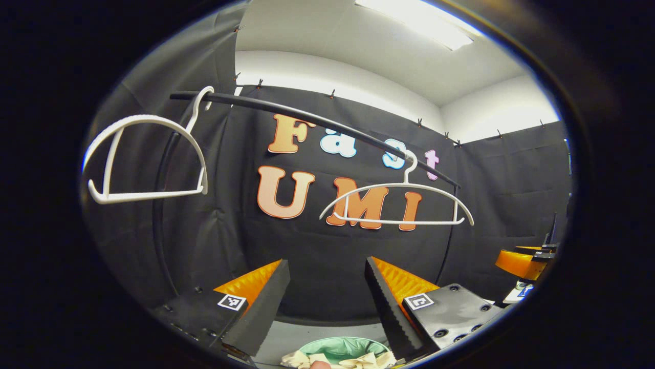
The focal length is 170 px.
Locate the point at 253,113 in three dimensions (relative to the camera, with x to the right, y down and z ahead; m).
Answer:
(-0.486, -0.547, 0.888)

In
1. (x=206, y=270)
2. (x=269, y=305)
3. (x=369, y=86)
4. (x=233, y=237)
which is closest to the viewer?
(x=269, y=305)

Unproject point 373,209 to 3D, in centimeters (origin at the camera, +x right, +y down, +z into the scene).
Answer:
(27.0, 15.0, 93.1)

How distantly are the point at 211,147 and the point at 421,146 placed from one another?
146.7 cm

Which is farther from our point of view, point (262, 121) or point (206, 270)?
point (262, 121)

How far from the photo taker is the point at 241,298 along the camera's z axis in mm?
70

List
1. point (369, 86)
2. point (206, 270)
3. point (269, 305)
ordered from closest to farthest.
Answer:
point (269, 305)
point (206, 270)
point (369, 86)

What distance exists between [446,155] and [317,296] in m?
1.62

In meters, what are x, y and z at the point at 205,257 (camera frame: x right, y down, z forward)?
(-0.601, 0.396, 0.569)

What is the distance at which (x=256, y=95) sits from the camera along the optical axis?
0.95 m

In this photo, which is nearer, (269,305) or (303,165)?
(269,305)

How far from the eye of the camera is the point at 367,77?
165.3cm

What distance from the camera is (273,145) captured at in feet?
2.92

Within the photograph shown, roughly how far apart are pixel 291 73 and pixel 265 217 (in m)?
1.67

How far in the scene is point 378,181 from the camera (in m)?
0.98

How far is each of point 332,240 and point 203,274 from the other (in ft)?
2.45

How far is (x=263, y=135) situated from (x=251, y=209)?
494 millimetres

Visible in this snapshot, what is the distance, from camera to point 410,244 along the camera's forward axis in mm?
916

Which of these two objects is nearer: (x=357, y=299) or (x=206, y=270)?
(x=206, y=270)

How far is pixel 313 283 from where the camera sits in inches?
33.49

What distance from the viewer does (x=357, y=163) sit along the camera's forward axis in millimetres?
973

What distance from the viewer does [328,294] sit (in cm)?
86.2

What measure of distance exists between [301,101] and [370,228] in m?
1.07
